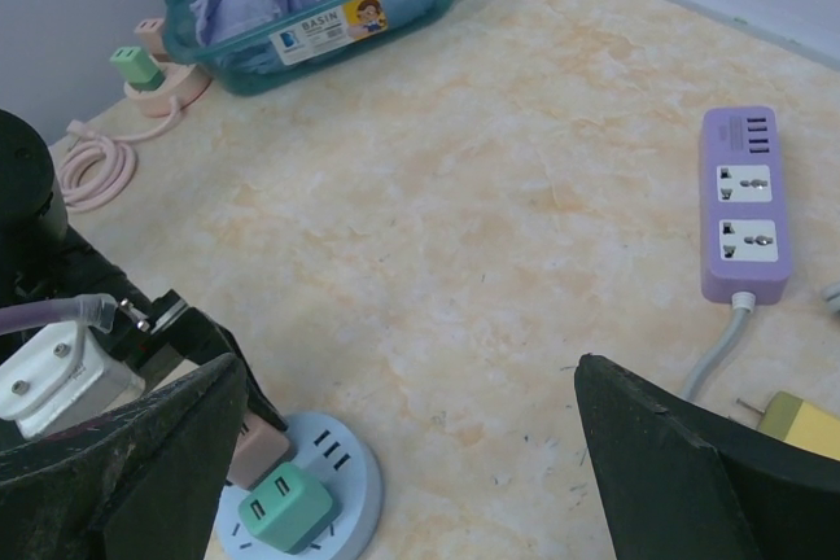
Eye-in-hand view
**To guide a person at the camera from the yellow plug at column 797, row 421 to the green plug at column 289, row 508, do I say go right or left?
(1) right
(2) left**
2

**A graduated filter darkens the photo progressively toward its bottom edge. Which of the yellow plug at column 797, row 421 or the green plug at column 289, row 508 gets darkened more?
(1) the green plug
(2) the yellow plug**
1

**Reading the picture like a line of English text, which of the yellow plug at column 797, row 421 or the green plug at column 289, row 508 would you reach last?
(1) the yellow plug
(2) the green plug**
1

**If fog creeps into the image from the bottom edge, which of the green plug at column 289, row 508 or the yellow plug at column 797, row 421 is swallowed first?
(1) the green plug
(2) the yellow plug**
1

